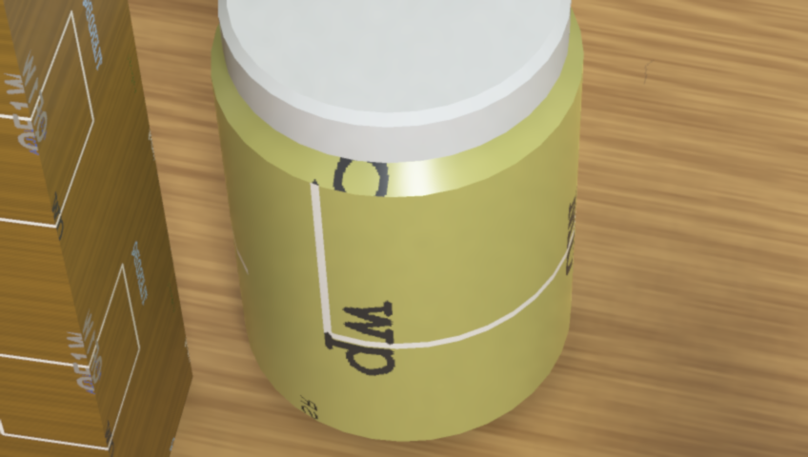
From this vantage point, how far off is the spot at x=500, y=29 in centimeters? 46.6 cm
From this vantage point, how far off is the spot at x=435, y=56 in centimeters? 46.2 cm
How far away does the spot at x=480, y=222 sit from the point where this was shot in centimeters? 47.8 cm
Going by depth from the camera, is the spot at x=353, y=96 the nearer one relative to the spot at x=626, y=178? yes
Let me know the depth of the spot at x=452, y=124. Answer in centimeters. 45.5 cm
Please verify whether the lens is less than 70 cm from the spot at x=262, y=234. yes
